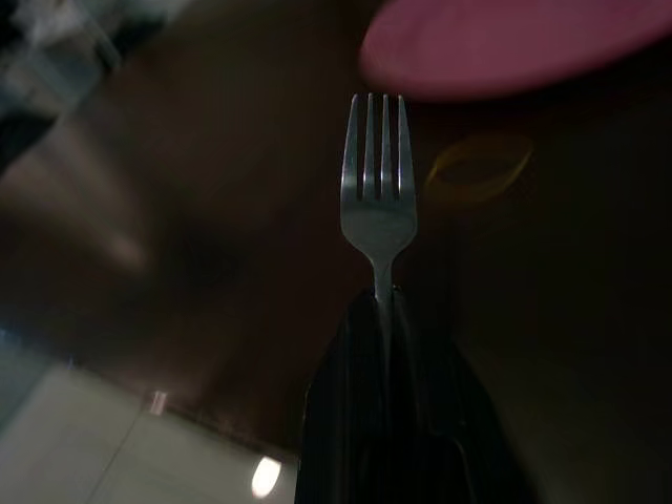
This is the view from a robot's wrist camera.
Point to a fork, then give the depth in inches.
378,200, 4 inches
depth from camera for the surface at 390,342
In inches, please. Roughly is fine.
3 inches
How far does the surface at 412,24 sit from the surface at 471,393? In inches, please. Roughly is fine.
11 inches
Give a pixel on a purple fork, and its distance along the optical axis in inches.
Purple fork not found
